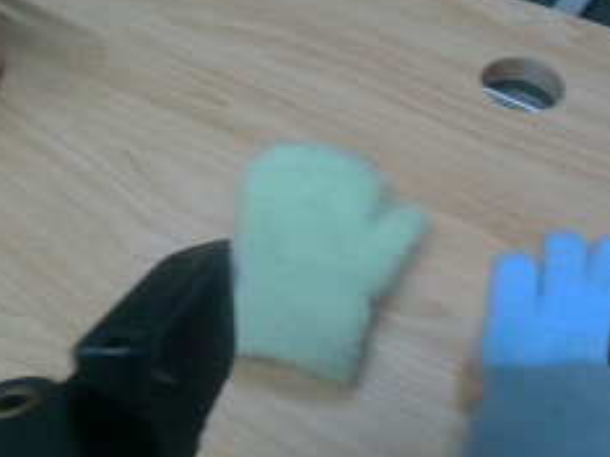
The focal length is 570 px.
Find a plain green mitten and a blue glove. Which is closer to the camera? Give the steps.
Plain green mitten: pixel (325, 242), depth ≈ 24.4 cm
Blue glove: pixel (554, 429), depth ≈ 20.2 cm
Comparison: 20.2 < 24.4
Closer: blue glove
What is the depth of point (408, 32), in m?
0.36
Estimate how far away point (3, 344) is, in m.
0.23
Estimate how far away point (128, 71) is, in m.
0.34
